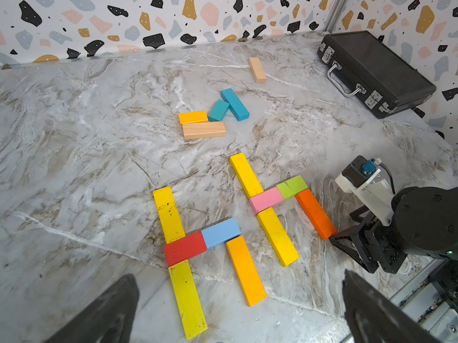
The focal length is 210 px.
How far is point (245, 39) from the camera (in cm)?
70.8
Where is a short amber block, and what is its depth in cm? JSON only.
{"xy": [193, 116], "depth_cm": 44.8}
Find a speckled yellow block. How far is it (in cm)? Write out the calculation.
Location: (167, 214)
Edges: (160, 188), (176, 240)
Span in pixels = √((176 - 160)² + (240 - 188)²) = 54 px
Physical span ≈ 8.6 cm
Distance = focal length · physical span / span in pixels = 210 · 8.6 / 54 = 33.4 cm
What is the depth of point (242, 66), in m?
0.589
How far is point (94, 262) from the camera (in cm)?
29.9
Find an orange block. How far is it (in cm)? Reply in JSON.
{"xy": [315, 213], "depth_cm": 38.1}
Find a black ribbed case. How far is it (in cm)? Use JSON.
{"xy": [376, 69], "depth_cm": 57.2}
